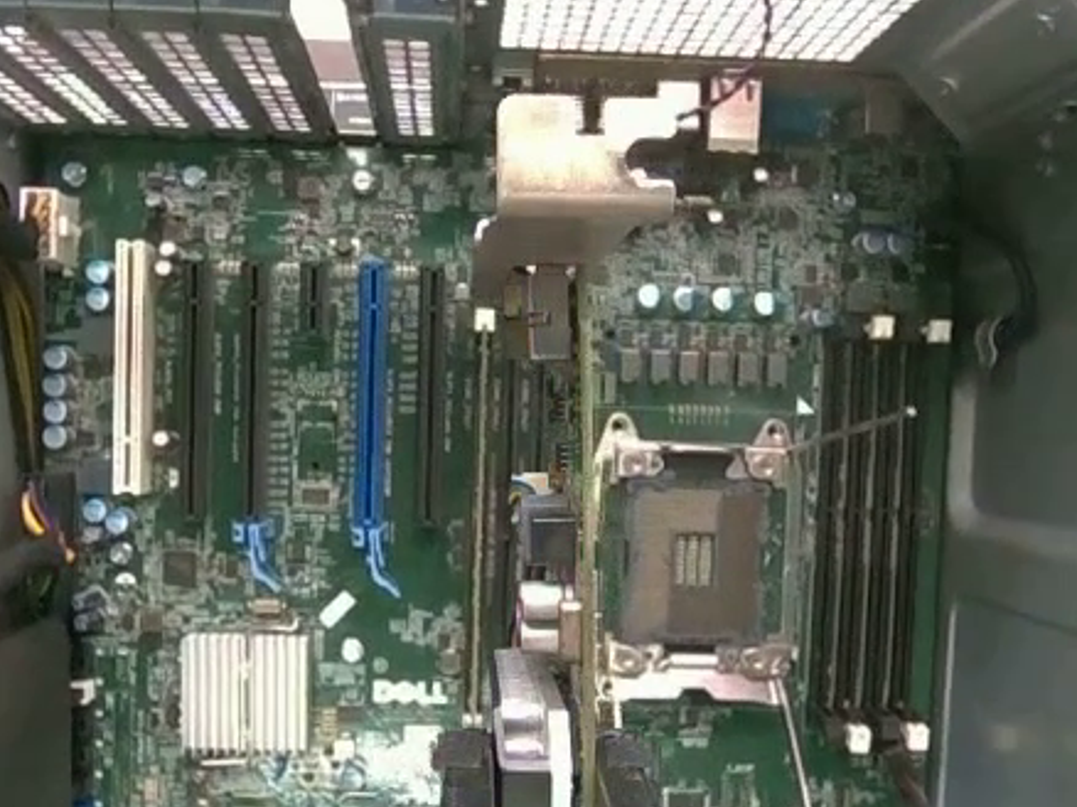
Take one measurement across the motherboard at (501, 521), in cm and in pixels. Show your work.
Real size ~ 29.9 cm
Endpoints: (82, 522), (928, 520)
Size in the image = sqrt((928 - 82)**2 + (522 - 520)**2) = 846 px
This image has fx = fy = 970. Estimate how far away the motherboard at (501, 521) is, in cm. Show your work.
Depth = focal length * real size / size in the image = 970 * 29.9 / 846 = 34.3 cm
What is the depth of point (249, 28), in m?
0.237
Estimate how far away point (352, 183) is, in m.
0.338
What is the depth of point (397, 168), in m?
0.338
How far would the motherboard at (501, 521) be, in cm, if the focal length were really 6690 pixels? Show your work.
Depth = focal length * real size / size in the image = 6690 * 29.9 / 846 = 236.4 cm
